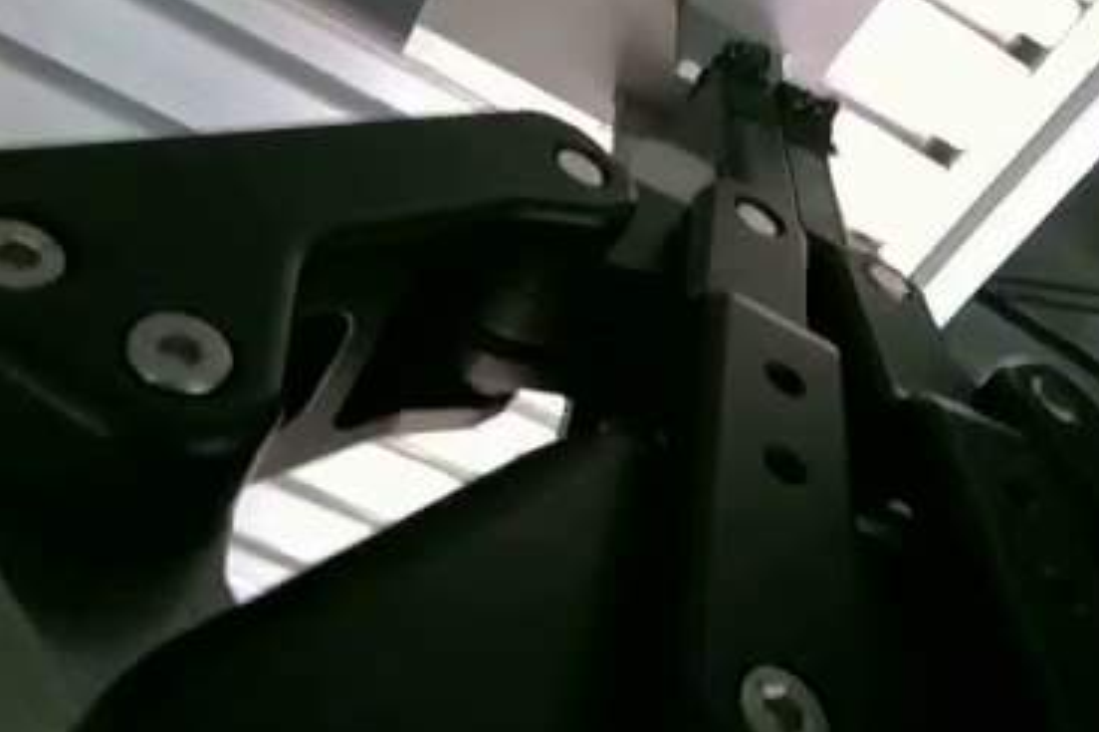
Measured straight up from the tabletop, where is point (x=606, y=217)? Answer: 0.223 m.
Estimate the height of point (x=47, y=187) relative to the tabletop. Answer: 0.252 m.
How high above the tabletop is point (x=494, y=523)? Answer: 0.265 m.
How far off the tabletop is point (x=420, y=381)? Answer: 0.234 m.
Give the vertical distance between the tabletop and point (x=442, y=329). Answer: 0.232 m.
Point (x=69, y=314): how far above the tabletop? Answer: 0.263 m.
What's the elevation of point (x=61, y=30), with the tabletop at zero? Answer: 0.000 m.
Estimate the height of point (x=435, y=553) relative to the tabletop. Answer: 0.269 m.
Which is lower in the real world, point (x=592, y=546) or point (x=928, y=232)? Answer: Point (x=928, y=232).
